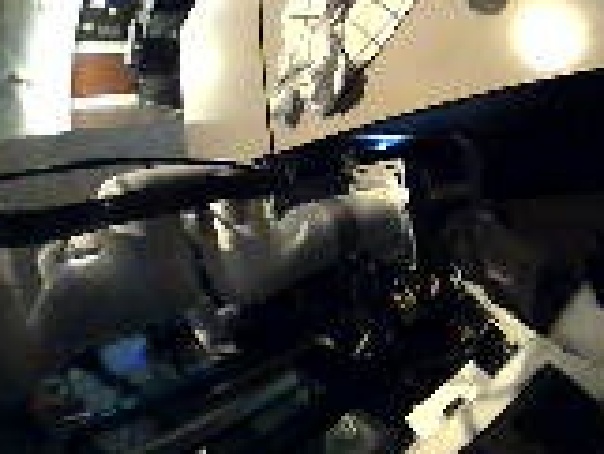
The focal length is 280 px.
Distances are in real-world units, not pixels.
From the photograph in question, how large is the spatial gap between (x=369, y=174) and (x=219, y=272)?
0.35 m

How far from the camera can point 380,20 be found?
381mm

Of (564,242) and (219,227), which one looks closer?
(219,227)

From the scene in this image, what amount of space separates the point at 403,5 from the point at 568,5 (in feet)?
0.81

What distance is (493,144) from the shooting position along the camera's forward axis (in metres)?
0.91

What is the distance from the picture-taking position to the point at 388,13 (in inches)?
14.42

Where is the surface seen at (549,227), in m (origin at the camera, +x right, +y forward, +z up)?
(0.919, 0.804, -0.026)

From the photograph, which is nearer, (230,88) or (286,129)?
(286,129)

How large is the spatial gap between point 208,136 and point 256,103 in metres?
0.42

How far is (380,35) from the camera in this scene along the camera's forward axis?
387 mm

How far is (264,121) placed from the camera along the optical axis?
2.359ft

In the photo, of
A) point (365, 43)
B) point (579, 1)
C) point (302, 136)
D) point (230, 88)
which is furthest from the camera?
point (230, 88)

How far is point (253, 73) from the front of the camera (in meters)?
0.73

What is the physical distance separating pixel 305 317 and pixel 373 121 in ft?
2.24

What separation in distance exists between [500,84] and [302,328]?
2.879 ft

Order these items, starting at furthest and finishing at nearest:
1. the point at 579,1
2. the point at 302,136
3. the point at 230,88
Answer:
the point at 230,88, the point at 302,136, the point at 579,1

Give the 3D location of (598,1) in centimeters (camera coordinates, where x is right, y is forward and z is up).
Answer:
(31.3, 13.3, 25.3)

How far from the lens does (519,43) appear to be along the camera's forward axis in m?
0.23

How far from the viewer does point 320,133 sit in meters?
0.56

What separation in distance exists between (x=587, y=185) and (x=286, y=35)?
1.07 metres

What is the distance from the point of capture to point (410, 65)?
363 mm

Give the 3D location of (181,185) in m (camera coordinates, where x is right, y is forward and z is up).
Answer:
(-0.114, 0.265, 0.036)

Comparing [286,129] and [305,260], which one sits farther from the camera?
[286,129]
